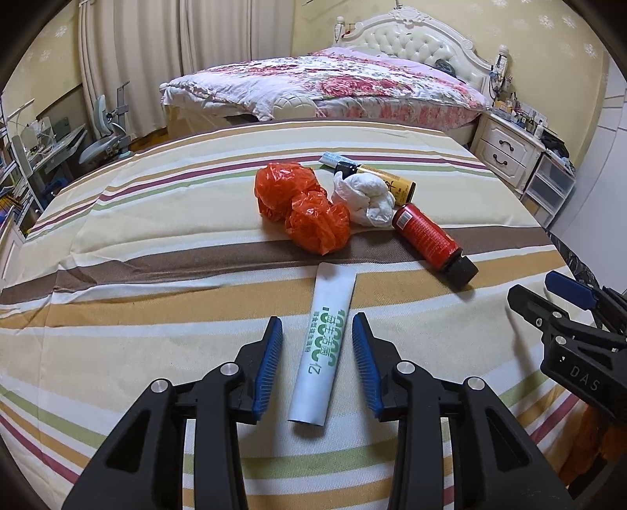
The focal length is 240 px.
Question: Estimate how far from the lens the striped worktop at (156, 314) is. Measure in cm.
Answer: 12.4

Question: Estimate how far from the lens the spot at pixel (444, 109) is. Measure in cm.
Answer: 84.1

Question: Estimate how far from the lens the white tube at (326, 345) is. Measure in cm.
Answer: 11.5

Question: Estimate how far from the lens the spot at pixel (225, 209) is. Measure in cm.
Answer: 18.5

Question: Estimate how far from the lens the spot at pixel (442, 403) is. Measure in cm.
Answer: 6.3

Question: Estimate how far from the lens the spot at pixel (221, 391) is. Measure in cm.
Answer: 6.6

